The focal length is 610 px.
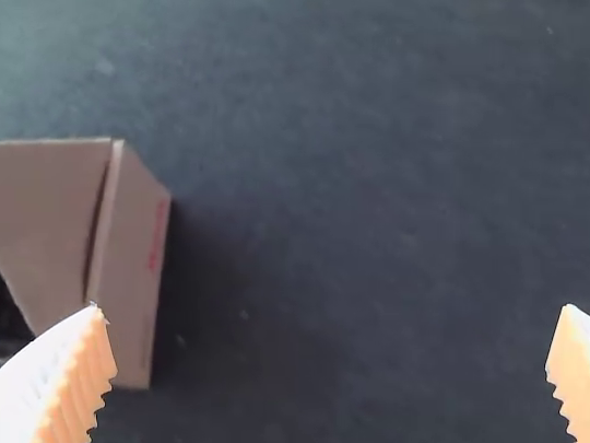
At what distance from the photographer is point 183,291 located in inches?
14.57

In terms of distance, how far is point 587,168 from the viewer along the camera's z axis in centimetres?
36.1

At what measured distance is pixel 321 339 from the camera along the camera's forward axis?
350 mm

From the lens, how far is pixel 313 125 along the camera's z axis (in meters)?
0.395

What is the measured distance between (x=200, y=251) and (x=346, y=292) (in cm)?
9.6

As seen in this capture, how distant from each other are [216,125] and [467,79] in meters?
0.175

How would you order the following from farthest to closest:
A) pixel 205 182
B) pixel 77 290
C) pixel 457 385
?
pixel 205 182 → pixel 457 385 → pixel 77 290

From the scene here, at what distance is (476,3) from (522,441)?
314 mm

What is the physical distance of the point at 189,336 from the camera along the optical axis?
360mm

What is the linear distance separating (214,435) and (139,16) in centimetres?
32.4

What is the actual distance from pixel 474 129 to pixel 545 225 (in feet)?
0.261

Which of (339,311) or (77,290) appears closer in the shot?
(77,290)

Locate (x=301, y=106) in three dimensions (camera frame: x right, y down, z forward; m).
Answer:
(0.004, -0.077, 0.401)

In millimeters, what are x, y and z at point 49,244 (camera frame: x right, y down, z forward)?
(-109, 10, 245)

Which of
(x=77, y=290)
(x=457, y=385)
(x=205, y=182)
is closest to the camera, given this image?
(x=77, y=290)

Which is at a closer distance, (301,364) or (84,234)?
(84,234)

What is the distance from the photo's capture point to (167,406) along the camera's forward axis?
348mm

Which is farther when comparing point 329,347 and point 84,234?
point 329,347

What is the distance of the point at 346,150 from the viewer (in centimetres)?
38.6

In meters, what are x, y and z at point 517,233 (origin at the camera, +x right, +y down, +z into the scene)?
(0.138, 0.007, 0.354)

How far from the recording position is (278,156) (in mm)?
391

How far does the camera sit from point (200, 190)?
39.0 cm

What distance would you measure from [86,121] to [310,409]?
10.30 inches
